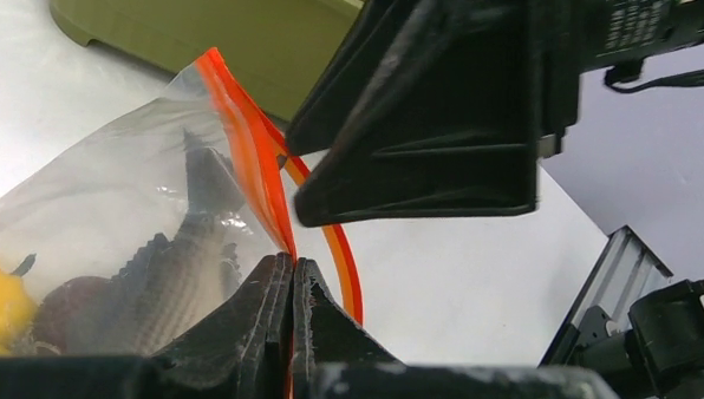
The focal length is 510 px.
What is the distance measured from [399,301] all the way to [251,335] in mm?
393

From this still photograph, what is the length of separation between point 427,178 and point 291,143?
0.275 feet

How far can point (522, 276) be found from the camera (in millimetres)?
584

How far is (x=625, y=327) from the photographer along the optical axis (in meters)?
0.630

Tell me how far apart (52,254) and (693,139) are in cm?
73.0

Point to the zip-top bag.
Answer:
(98, 184)

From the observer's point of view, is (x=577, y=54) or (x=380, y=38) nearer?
(x=577, y=54)

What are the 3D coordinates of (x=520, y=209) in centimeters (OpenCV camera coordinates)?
(5.5, 0.3, 17.3)

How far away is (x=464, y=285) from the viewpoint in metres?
0.527

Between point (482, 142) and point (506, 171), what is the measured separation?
0.013 meters

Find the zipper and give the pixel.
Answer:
(246,156)

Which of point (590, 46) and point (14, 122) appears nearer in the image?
point (590, 46)

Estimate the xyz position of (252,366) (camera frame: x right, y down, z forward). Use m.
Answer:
(-0.015, 0.024, 0.073)

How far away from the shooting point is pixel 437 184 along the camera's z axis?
0.585 feet

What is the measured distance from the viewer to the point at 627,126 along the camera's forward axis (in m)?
0.711

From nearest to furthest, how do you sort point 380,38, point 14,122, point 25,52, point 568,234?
1. point 380,38
2. point 14,122
3. point 25,52
4. point 568,234

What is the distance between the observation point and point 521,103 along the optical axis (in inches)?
6.34

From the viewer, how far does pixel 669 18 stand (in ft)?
0.584

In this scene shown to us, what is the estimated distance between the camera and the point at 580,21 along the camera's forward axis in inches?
6.28
